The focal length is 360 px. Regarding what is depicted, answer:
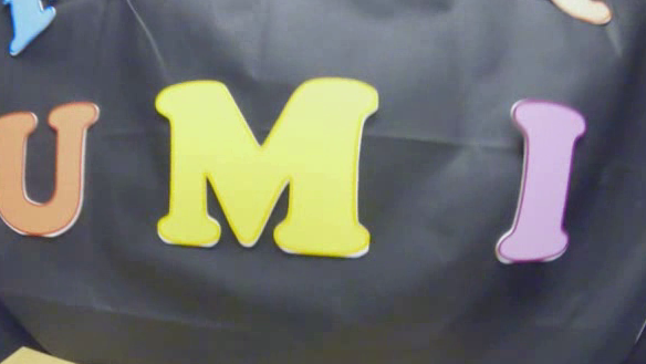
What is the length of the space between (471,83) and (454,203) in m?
0.236

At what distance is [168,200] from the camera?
55.6 cm

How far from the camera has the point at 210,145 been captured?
0.554m

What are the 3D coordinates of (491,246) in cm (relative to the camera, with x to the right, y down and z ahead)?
(28.5, 10.9, 54.1)

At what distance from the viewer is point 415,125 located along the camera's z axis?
0.553m

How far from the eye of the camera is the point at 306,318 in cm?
55.2

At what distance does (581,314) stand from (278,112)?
2.390 ft

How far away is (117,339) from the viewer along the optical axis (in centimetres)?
55.3

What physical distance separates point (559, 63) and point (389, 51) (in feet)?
1.138

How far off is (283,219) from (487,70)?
461 mm

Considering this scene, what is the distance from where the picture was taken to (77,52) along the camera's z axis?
56.4 centimetres

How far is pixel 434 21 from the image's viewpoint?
56.8cm

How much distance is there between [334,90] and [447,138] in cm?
19.8

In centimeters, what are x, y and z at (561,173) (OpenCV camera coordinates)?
(42.5, -4.0, 53.6)

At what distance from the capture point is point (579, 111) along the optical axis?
540 mm

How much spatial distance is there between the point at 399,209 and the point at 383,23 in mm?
368

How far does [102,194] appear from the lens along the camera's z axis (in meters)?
0.556

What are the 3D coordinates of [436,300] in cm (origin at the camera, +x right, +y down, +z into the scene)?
(19.6, 21.7, 54.8)
